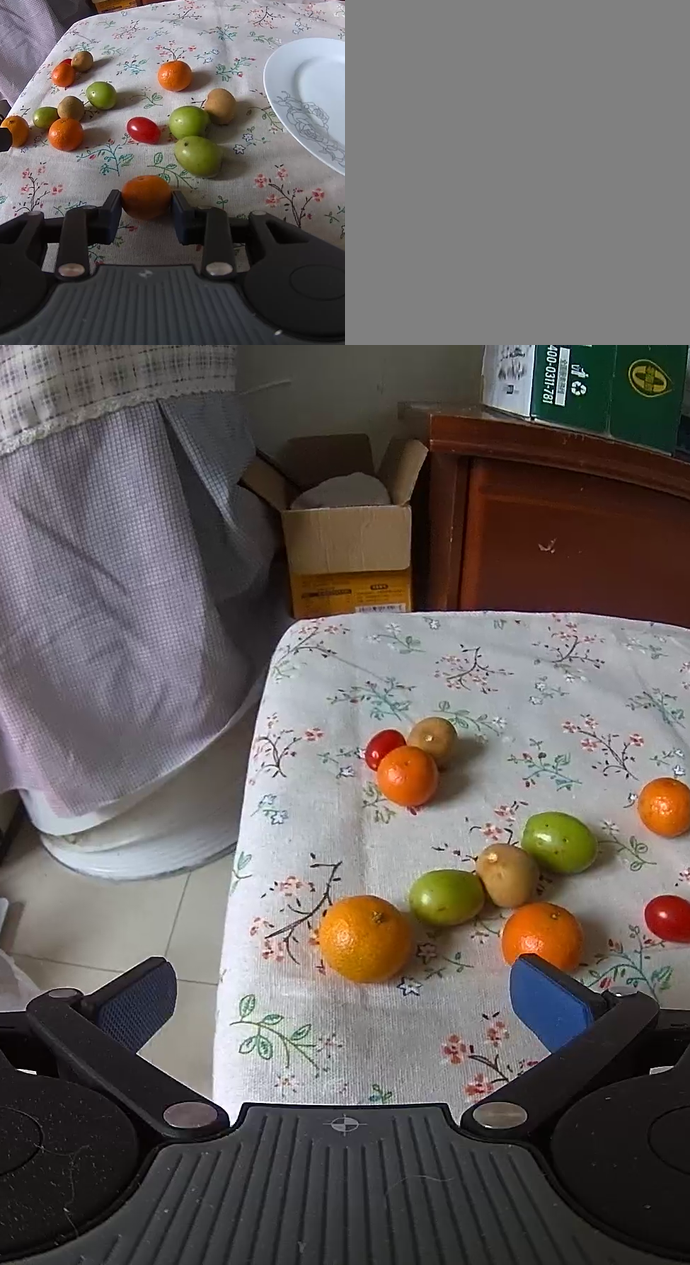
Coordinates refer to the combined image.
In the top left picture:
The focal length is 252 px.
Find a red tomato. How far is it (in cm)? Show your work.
Pixel: (143, 130)
Edges: (126, 126), (161, 133)
Size in the image = √((161 - 126)² + (133 - 126)²) = 36 px
Real size ≈ 3.1 cm
Distance = focal length × real size / size in the image = 252 × 3.1 / 36 = 21.7 cm
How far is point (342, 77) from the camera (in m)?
0.20
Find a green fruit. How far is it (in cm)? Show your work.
Pixel: (198, 156)
Edges: (173, 151), (221, 161)
Size in the image = √((221 - 173)² + (161 - 151)²) = 49 px
Real size ≈ 3.5 cm
Distance = focal length × real size / size in the image = 252 × 3.5 / 49 = 18.0 cm
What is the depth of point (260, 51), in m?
0.26
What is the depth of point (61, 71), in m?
0.28
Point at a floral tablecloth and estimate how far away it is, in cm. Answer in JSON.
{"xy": [182, 22], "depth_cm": 33.4}
